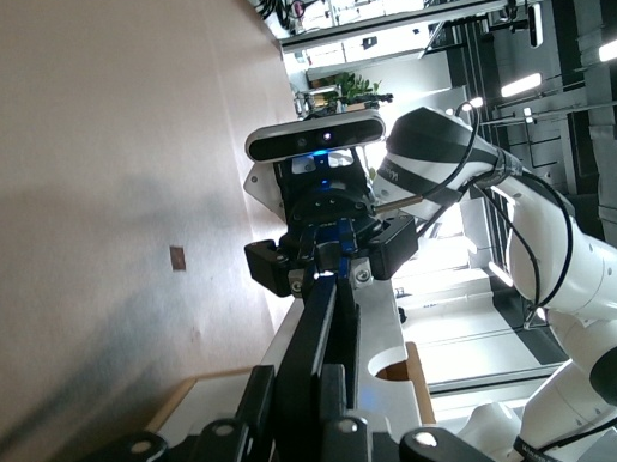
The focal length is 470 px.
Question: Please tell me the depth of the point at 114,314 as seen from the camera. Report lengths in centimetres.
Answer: About 33.8cm

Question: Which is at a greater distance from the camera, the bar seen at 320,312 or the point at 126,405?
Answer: The point at 126,405

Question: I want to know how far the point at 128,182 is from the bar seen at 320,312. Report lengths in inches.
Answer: About 10.4in

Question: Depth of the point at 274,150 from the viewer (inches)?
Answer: About 12.7in

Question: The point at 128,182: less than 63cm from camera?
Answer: Yes

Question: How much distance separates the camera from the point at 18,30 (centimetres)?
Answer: About 29.1cm

